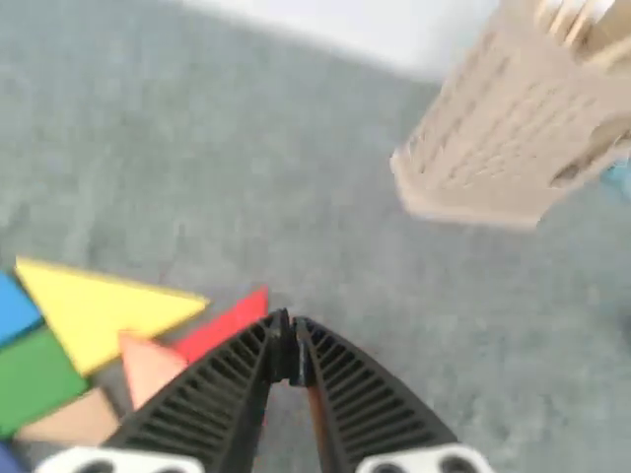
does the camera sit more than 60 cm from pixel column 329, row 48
no
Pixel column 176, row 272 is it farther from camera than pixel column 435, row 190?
no
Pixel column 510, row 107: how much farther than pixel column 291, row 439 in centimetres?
4.7 cm
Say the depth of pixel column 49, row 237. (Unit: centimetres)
23.3 cm
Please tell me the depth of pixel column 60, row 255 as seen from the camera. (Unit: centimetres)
23.1 cm
